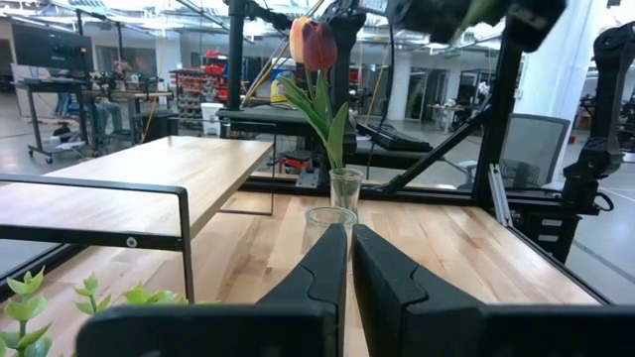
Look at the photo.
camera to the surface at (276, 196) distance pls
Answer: Roughly 76.8 centimeters.
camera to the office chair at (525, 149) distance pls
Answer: Roughly 223.7 centimeters.
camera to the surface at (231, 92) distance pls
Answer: Roughly 107.3 centimeters.
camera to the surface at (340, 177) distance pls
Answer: Roughly 45.9 centimeters.
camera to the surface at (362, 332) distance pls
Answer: Roughly 35.8 centimeters.
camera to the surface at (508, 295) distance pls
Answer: Roughly 46.0 centimeters.
